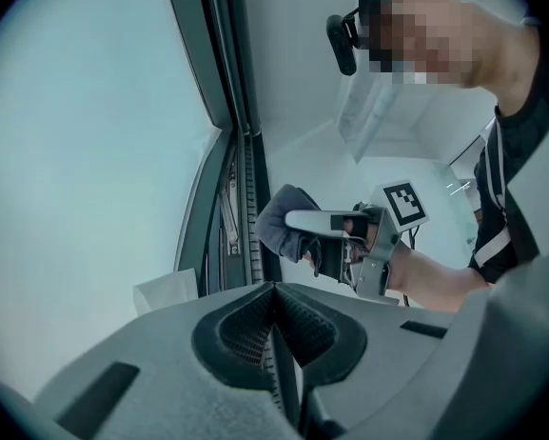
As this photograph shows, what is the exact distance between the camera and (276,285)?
102 mm

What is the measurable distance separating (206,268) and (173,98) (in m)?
0.314

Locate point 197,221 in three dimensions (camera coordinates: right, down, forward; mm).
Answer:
(-136, 4, 236)

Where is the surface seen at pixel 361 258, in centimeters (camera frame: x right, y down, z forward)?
(10.9, 5.0, 16.4)

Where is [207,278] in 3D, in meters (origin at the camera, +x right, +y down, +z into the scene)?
(-0.125, 0.112, 0.248)

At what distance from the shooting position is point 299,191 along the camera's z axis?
20.0 centimetres

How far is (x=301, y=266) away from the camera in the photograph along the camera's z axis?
0.273 metres

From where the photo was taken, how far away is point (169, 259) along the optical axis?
0.658 feet

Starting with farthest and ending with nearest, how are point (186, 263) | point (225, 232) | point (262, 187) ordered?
point (262, 187)
point (225, 232)
point (186, 263)

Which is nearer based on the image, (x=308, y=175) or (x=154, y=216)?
(x=154, y=216)

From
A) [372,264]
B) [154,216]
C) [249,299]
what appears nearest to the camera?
[249,299]

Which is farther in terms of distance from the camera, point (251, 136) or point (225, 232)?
point (251, 136)

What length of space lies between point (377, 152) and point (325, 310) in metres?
2.582

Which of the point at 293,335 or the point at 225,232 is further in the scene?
the point at 225,232

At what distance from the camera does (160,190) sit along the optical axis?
18.3 centimetres

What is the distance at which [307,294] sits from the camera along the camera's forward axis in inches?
3.41

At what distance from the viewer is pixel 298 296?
3.36 inches

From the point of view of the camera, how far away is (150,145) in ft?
0.493

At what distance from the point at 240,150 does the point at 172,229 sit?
227mm

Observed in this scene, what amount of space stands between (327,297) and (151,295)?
0.200 meters

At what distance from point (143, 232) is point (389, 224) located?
0.308 meters

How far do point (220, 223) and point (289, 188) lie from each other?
156 millimetres

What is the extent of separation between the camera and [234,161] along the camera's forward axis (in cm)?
31.3
